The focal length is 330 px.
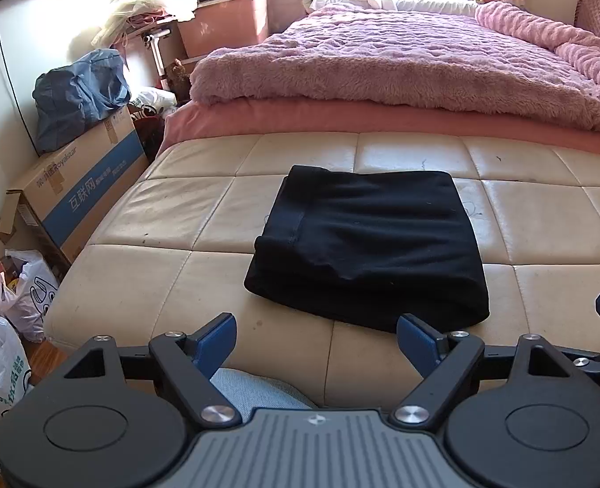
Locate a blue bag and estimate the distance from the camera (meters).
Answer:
(78, 95), 0.901 meters

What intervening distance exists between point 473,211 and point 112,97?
132.9 centimetres

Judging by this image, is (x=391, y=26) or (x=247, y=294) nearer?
(x=247, y=294)

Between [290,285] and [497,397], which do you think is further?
[290,285]

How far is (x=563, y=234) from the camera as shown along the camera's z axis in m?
0.33

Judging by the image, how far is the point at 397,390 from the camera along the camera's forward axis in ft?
0.83

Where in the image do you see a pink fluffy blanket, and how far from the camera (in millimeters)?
(425, 59), 571 millimeters

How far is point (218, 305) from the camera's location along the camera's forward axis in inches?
13.37

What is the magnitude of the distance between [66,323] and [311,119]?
0.56 metres

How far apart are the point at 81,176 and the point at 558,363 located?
1320mm

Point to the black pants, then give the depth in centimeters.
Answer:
[368, 245], 32.6 centimeters

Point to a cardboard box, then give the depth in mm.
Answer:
[80,197], 1019 mm

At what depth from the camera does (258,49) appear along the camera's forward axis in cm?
67.1

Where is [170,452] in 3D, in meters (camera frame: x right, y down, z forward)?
(-0.024, 0.038, 0.048)

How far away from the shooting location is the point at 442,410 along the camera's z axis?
0.198 feet

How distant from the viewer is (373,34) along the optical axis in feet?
3.49

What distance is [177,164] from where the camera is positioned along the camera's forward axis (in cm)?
58.6

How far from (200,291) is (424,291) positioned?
0.23 metres

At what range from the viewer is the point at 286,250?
12.43 inches

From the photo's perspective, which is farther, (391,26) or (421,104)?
(391,26)

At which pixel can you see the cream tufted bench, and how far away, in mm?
[160,281], 376 mm

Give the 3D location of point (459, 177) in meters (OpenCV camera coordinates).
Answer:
(0.236, -0.098, 0.442)
